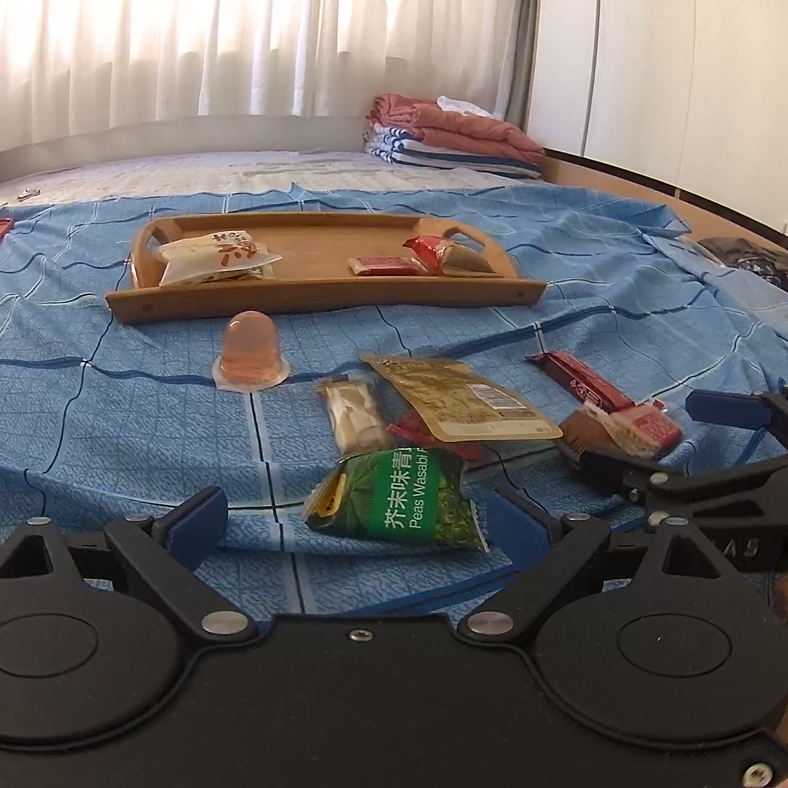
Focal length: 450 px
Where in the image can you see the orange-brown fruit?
This image doesn't seem to have an orange-brown fruit in it.

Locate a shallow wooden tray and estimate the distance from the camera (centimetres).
327,294, 34.0 centimetres

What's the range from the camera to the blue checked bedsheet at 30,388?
It's 21.8 centimetres away.

